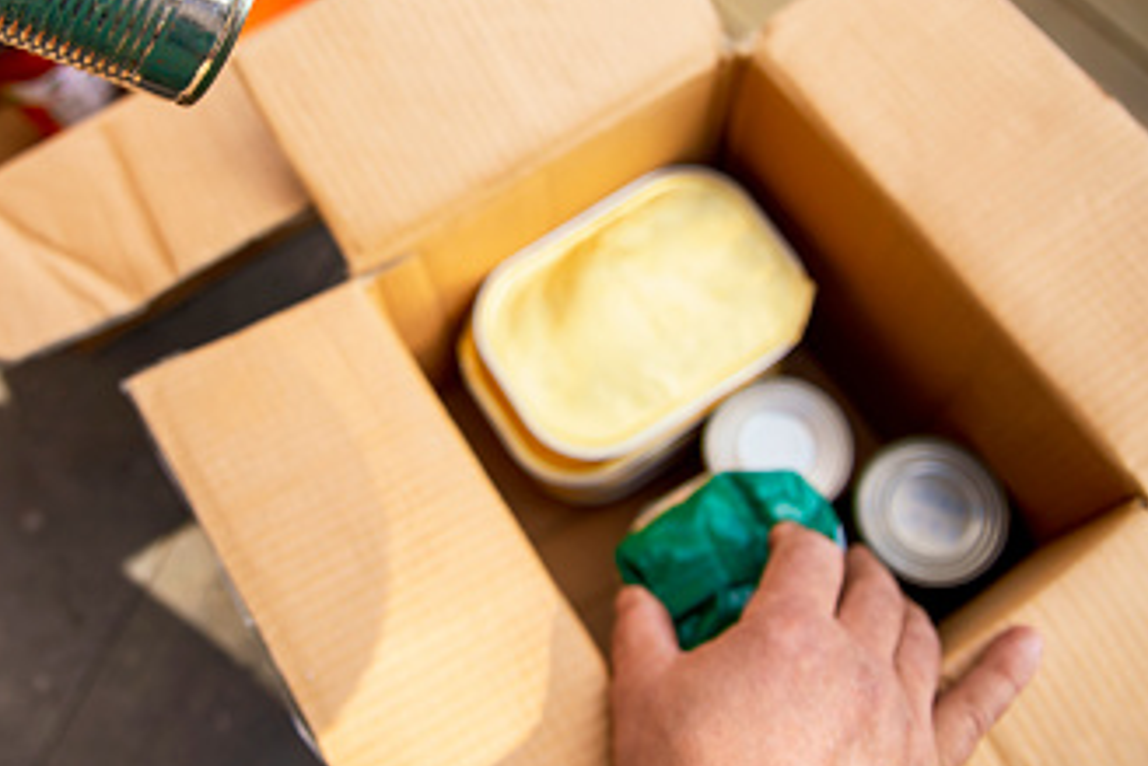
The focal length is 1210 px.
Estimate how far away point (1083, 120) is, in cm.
42.6
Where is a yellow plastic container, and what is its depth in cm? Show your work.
Position in the image: (642, 316)
Endpoints: (502, 389), (782, 239)
Span in the image = √((782 − 502)² + (389 − 239)²) = 318 px
Real span ≈ 13.4 cm
Depth = focal length × real span / span in the image = 1210 × 13.4 / 318 = 51.0 cm
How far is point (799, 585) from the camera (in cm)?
41.2
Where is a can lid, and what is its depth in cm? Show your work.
Position in the image: (782, 435)
Endpoints: (708, 424), (852, 449)
Span in the image = √((852 − 708)² + (449 − 424)²) = 146 px
Real span ≈ 6.4 cm
Depth = focal length × real span / span in the image = 1210 × 6.4 / 146 = 53.0 cm
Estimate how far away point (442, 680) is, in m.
0.40
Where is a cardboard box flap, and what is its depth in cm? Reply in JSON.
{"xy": [481, 54], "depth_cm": 45.7}
